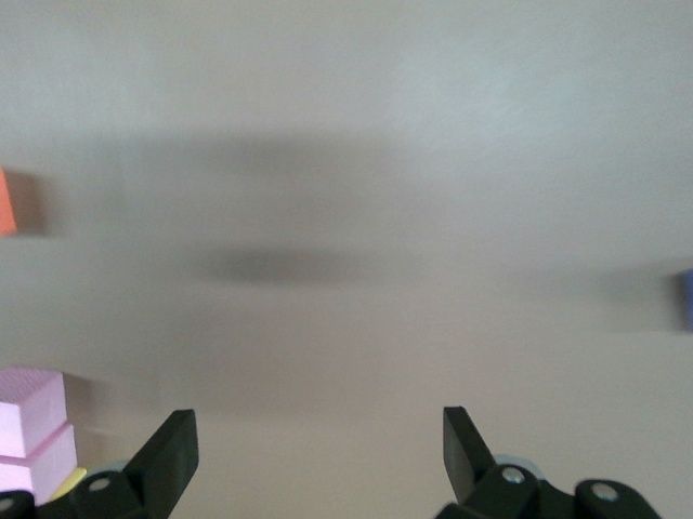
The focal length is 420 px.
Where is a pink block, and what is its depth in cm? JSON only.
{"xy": [33, 394], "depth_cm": 41.7}
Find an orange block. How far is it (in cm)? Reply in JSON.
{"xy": [8, 226], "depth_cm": 39.2}
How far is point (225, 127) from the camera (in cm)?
36.3
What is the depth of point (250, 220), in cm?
38.7
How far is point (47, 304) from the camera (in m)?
0.429
